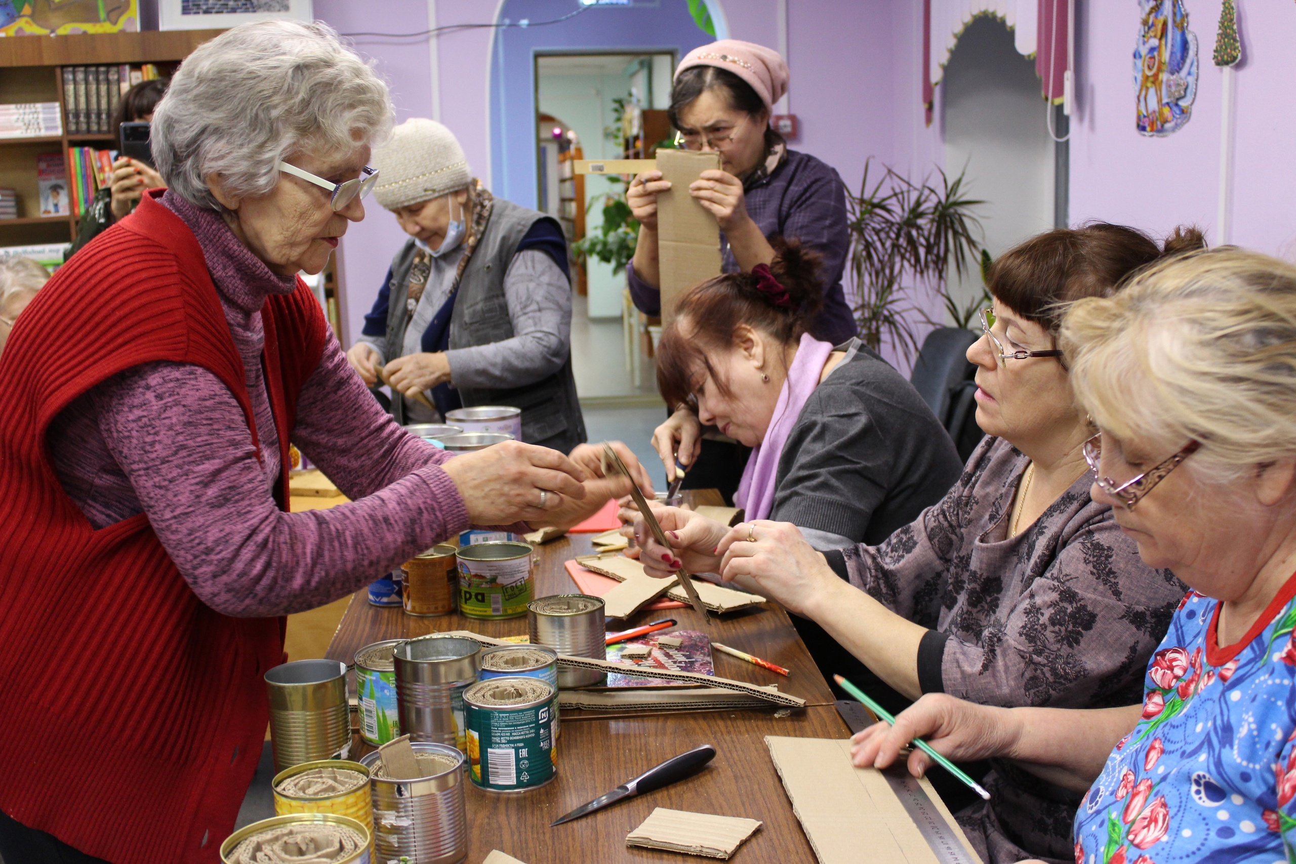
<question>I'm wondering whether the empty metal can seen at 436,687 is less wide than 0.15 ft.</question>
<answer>No</answer>
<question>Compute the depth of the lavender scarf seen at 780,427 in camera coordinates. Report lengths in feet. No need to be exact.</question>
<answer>Estimated at 7 ft.</answer>
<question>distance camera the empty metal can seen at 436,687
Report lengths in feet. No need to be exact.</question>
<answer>It's about 5 ft away.</answer>
